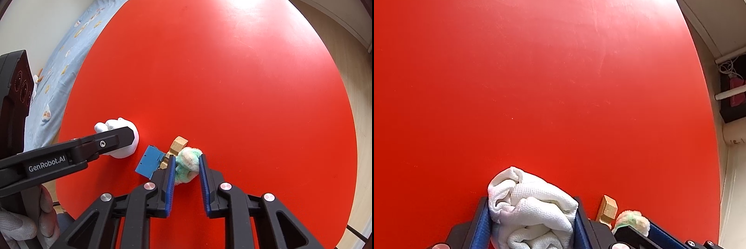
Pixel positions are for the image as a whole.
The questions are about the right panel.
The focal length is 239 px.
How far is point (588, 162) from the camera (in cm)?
16.2
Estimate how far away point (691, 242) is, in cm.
13.6
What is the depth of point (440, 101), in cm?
12.9
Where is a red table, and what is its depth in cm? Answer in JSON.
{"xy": [450, 58], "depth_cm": 13.5}
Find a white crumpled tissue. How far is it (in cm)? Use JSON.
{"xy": [533, 227], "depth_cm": 9.5}
